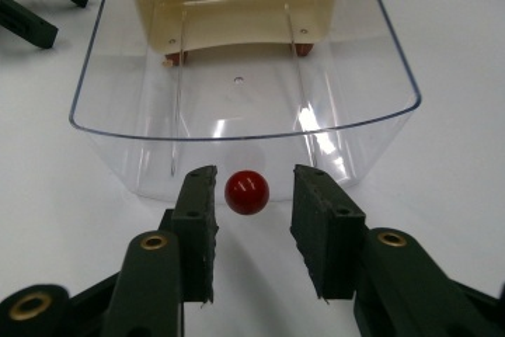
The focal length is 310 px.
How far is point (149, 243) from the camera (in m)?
0.069
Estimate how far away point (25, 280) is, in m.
0.134
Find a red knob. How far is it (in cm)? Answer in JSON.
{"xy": [246, 191], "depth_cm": 10.7}
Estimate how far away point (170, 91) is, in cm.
21.1
